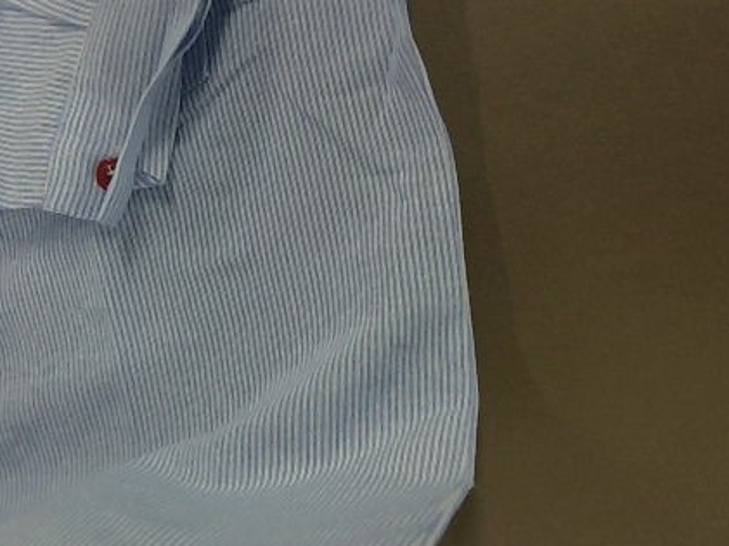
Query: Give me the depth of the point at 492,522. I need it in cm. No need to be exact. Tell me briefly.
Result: Around 29 cm.
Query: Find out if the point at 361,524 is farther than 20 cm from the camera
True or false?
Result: True
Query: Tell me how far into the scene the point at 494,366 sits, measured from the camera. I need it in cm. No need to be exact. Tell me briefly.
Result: 29 cm, roughly.
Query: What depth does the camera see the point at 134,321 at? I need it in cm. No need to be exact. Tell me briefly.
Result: Its depth is about 30 cm.
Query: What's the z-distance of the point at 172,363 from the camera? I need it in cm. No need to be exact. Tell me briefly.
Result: The depth is 30 cm.
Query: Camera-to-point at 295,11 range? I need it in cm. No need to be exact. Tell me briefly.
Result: Maybe 29 cm.
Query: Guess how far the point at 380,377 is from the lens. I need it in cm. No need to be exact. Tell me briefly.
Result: Looks like 28 cm.
